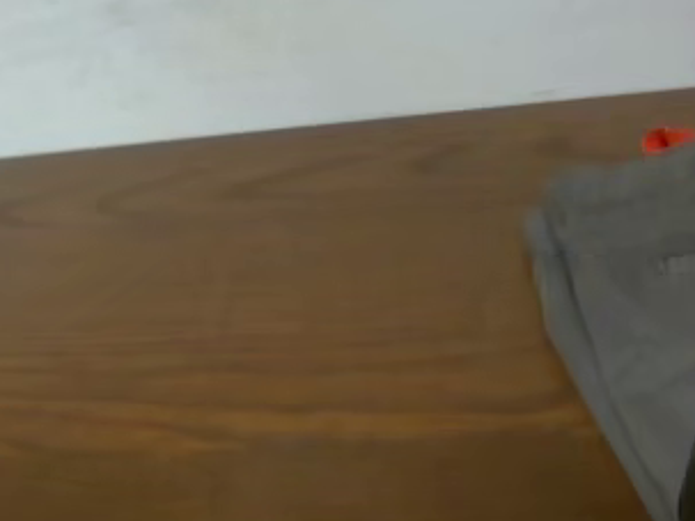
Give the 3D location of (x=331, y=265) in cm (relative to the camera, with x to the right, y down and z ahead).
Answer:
(-1.0, 0.2, 43.9)

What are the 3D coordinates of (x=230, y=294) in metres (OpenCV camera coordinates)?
(-0.067, 0.019, 0.426)

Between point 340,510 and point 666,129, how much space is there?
34.9cm

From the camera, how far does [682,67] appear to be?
553mm

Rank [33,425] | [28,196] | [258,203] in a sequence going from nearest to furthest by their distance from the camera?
[33,425]
[258,203]
[28,196]

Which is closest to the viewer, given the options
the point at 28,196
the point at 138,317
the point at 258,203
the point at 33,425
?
the point at 33,425

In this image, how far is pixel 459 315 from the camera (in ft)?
1.268

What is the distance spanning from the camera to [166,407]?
356 mm

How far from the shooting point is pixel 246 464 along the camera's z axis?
320 mm

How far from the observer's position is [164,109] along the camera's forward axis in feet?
1.920

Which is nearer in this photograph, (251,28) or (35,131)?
(251,28)

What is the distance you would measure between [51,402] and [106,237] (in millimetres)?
158

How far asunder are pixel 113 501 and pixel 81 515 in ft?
0.045

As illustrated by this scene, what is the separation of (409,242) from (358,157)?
4.82 inches

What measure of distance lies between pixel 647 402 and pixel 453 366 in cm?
8.5

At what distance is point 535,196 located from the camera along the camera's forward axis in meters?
0.475

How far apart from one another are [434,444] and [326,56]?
0.334 m

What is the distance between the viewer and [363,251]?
44.7cm

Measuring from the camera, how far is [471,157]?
20.79 inches

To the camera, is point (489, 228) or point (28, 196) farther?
point (28, 196)

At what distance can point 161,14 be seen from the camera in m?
0.543

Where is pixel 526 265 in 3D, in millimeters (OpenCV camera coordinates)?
(98, 2, 417)

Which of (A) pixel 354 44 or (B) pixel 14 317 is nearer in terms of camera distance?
(B) pixel 14 317
